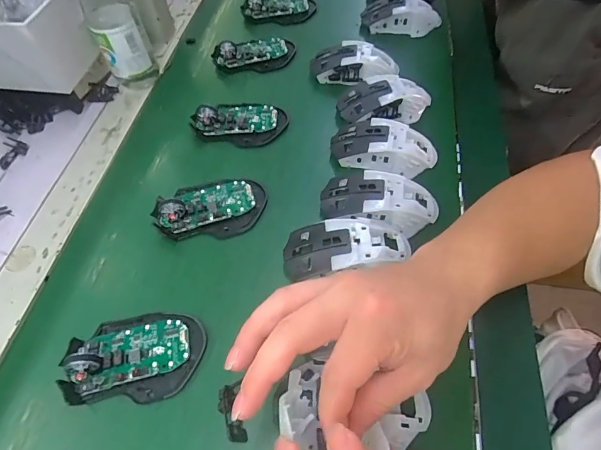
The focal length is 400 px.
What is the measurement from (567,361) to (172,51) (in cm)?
64.5

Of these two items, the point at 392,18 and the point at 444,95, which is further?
the point at 444,95

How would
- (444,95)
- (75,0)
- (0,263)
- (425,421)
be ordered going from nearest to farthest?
(425,421) < (0,263) < (75,0) < (444,95)

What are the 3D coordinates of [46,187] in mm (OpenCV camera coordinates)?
(-294, -43, 464)

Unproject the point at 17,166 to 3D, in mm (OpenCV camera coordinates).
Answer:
(-341, -70, 482)

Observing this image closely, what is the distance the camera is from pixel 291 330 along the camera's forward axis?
0.737 ft

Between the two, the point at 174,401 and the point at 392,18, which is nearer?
the point at 174,401

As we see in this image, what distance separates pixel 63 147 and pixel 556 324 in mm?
626

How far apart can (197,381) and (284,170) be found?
241mm

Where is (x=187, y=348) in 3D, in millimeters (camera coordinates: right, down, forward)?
(-96, 106, 343)

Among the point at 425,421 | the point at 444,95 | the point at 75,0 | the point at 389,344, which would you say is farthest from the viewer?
the point at 444,95

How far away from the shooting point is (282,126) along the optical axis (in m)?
0.491

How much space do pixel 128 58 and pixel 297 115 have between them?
0.226 meters

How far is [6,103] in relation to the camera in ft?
1.654

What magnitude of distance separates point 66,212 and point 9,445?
0.227 metres

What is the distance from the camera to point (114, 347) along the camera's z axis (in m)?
0.345

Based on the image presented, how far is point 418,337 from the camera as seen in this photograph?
22.1 cm

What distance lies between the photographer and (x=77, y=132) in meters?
0.514

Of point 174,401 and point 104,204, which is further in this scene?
point 104,204

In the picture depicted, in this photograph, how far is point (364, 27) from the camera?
1.947ft

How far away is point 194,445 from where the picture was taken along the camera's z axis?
0.307 meters

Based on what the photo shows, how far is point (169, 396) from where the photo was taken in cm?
32.7

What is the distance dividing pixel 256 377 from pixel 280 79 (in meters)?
0.425
